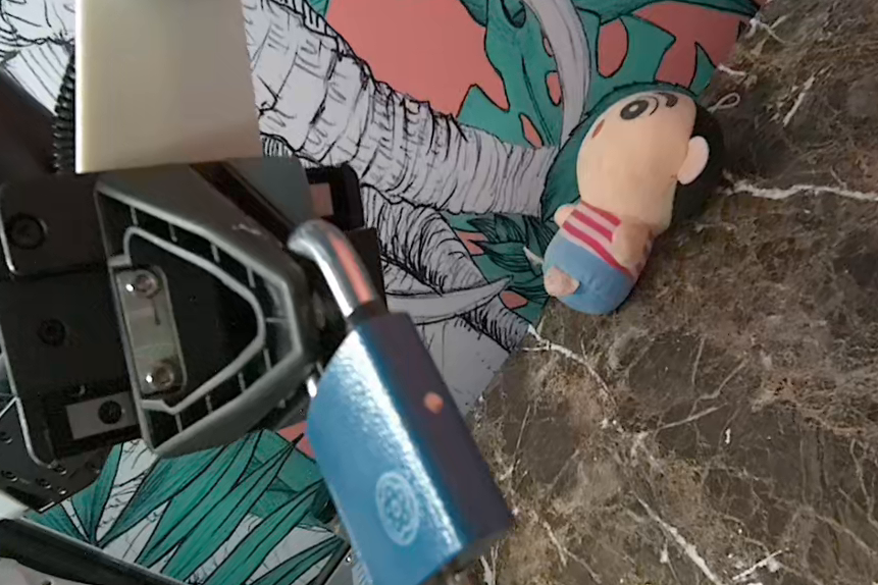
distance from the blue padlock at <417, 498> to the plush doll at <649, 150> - 0.47m
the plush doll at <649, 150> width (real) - 0.09m
